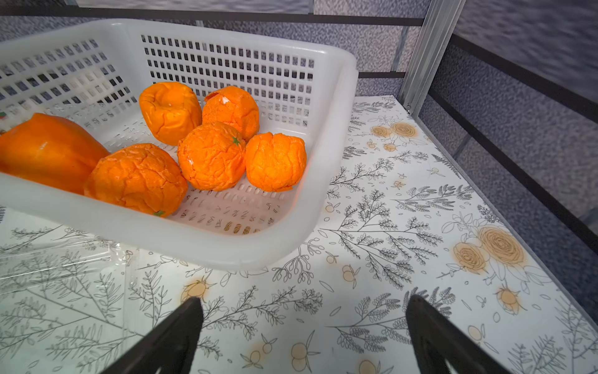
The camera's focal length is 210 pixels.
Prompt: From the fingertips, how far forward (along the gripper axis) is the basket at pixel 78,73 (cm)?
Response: 22.6 centimeters more.

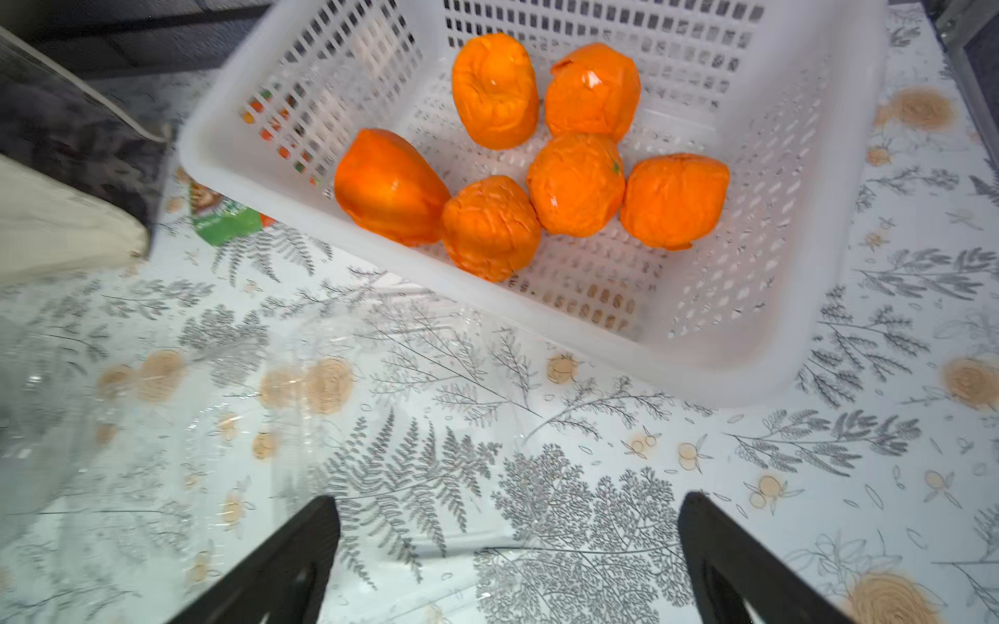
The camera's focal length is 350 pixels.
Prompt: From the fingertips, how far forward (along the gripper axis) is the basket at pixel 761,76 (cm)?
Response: 23.1 centimeters more.

